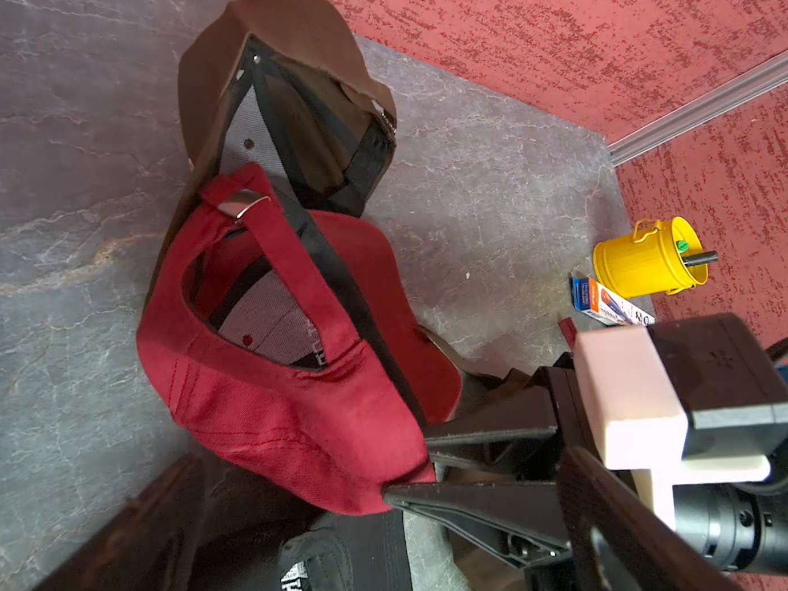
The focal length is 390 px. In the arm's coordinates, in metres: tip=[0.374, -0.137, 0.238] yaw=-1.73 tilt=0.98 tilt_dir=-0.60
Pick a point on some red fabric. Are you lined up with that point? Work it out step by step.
Red fabric: at (323, 429)
Where the gripper would land, going straight down: (258, 447)
Error right in the picture ≈ 0.017 m
Error up in the picture ≈ 0.008 m
Picture right, in the arm's axes = (cos(yaw), sin(yaw)) = (cos(-1.73), sin(-1.73)) = (-0.159, -0.987)
Picture up, in the arm's axes = (-sin(yaw), cos(yaw)) = (0.987, -0.159)
Move = error right × picture right + error up × picture up = 0.017 × (-0.159, -0.987) + 0.008 × (0.987, -0.159) = (0.005, -0.018) m
New position = tip + move = (0.374, -0.137) + (0.005, -0.018) = (0.379, -0.155) m
Length of the move = √(0.005² + (-0.018)²) = 0.019 m
Lined up (within 0.02 m)? 0.019 < 0.02, so yes
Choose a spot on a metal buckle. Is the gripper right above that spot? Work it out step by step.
Metal buckle: at (243, 199)
Where the gripper would land, going straight down: (258, 447)
Error right in the picture ≈ -0.025 m
Error up in the picture ≈ 0.106 m
Picture right, in the arm's axes = (cos(yaw), sin(yaw)) = (cos(-1.73), sin(-1.73)) = (-0.159, -0.987)
Picture up, in the arm's axes = (-sin(yaw), cos(yaw)) = (0.987, -0.159)
Move = error right × picture right + error up × picture up = -0.025 × (-0.159, -0.987) + 0.106 × (0.987, -0.159) = (0.109, 0.008) m
New position = tip + move = (0.374, -0.137) + (0.109, 0.008) = (0.483, -0.129) m
Length of the move = √(0.109² + 0.008²) = 0.109 m
Lined up (within 0.02 m)? 0.109 ≥ 0.02, so no
